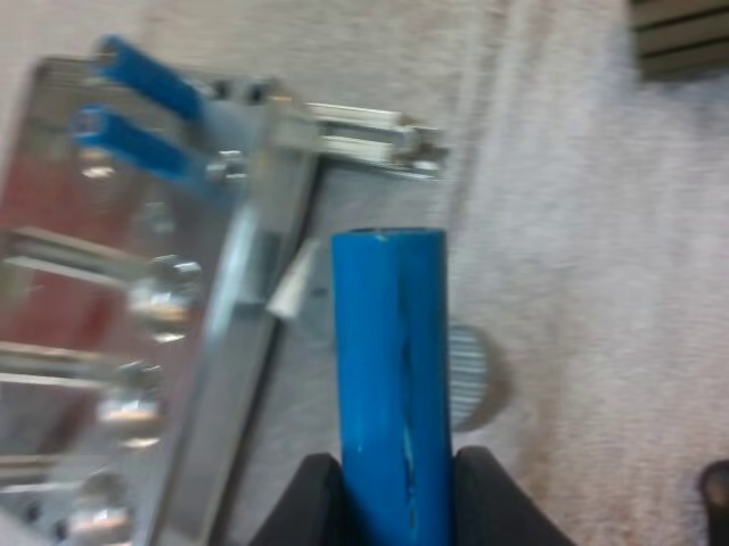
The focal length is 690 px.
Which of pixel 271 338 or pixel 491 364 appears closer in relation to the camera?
pixel 491 364

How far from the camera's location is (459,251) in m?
0.31

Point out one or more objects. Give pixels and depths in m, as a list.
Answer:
- blue cylinder (393,388): 0.091 m

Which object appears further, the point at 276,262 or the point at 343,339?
the point at 276,262

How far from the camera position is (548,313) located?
0.29 m

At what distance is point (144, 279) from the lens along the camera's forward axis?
326 mm

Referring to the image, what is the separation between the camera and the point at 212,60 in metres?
0.41

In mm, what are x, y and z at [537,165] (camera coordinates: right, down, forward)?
(69, -52, 303)

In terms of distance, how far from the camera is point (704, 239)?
26.6 cm

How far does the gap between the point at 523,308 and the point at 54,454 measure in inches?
9.13

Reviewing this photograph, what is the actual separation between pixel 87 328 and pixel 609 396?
0.24 meters

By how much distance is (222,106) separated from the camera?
31.8 centimetres

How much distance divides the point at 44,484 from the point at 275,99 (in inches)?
8.37

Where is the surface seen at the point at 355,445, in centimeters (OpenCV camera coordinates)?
(-0.3, 2.2, 9.3)

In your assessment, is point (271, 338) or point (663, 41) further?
point (271, 338)

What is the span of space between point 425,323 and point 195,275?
0.779 feet

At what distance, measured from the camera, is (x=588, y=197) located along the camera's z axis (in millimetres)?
290

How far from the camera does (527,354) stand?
0.955 ft
